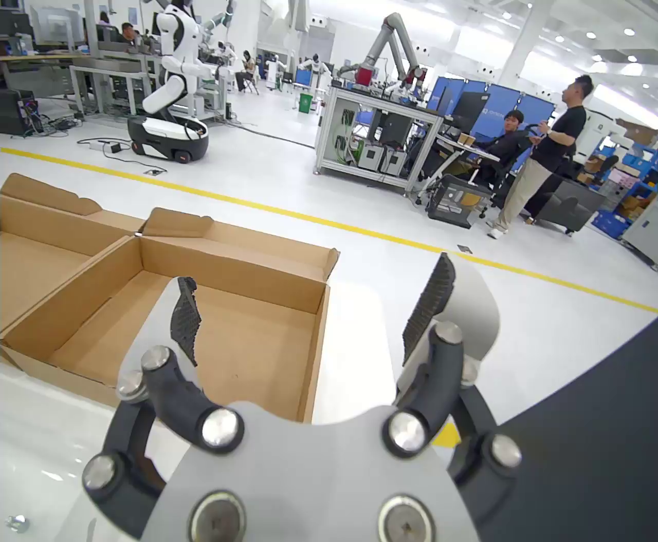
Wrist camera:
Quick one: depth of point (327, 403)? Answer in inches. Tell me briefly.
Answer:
The camera sees point (327, 403) at a depth of 12.1 in.
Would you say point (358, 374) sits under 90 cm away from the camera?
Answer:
Yes.
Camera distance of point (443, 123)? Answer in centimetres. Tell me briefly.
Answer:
The distance from the camera to point (443, 123) is 276.6 cm.
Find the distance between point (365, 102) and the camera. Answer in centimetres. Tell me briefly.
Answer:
From the lens, point (365, 102) is about 253.8 cm away.
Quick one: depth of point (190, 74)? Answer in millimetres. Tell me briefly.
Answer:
The distance between the lens and point (190, 74) is 2063 mm.
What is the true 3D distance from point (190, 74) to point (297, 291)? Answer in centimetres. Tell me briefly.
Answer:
Between point (190, 74) and point (297, 291), the distance is 258.1 cm.
